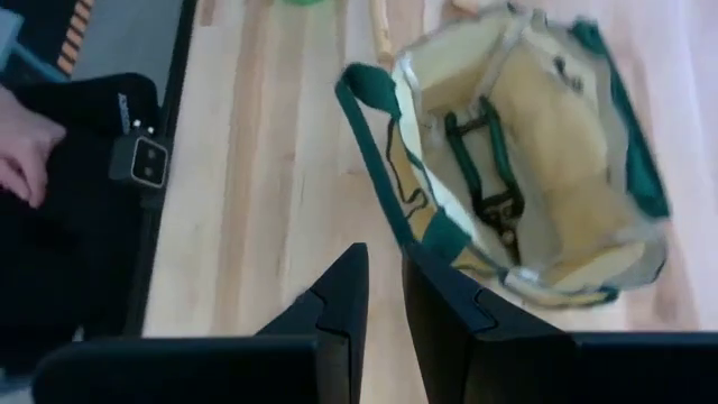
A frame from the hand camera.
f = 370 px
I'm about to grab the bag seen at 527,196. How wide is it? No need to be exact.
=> 0.16 meters or so.
